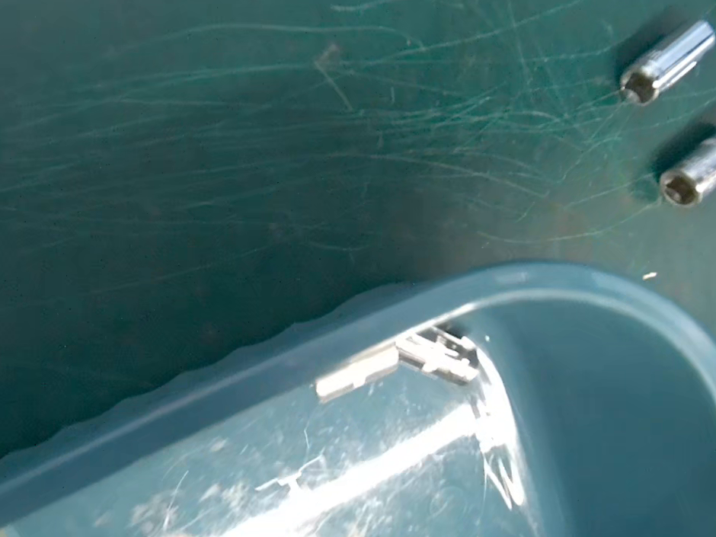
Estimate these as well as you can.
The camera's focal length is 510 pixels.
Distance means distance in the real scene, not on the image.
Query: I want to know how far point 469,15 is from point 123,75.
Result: roughly 9 centimetres
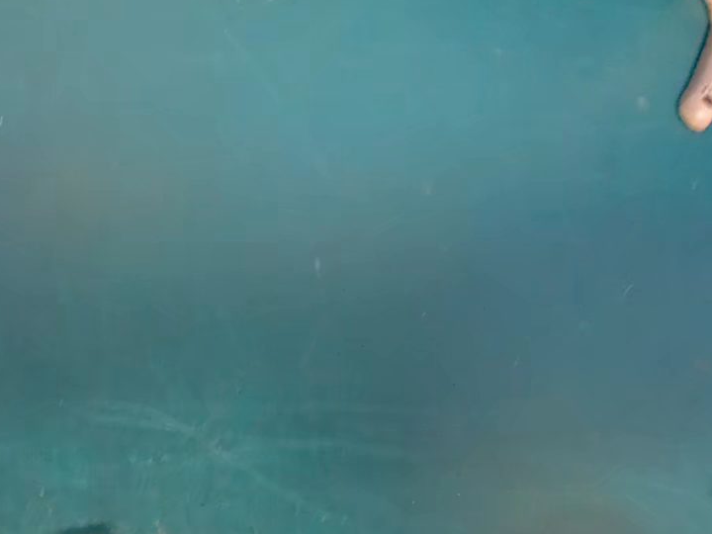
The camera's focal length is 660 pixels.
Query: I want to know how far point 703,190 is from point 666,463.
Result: roughly 15 centimetres
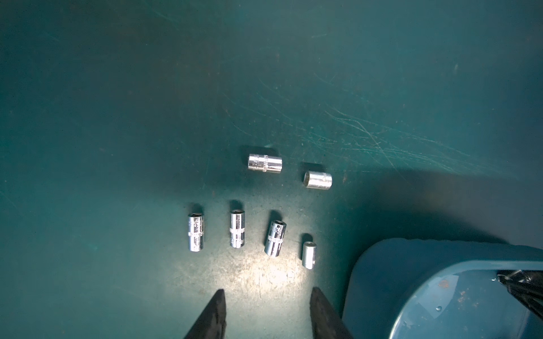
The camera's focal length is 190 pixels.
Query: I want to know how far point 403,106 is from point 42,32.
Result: roughly 26 centimetres
